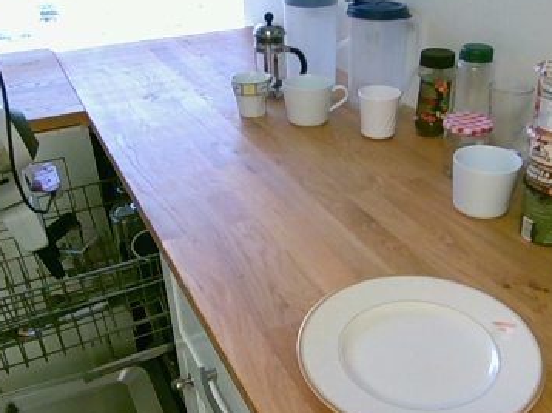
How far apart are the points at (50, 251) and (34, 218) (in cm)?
11.1
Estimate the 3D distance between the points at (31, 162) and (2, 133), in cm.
5.9
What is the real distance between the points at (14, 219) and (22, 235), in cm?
2.6
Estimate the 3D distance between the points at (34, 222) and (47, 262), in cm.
12.6
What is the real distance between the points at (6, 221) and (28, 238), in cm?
3.9
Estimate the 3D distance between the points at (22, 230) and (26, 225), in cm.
1.0
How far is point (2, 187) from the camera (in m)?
0.889
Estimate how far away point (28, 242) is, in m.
0.912
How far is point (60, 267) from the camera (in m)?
1.029
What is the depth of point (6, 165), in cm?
81.5
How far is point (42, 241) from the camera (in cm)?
92.1
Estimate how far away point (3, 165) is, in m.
0.812
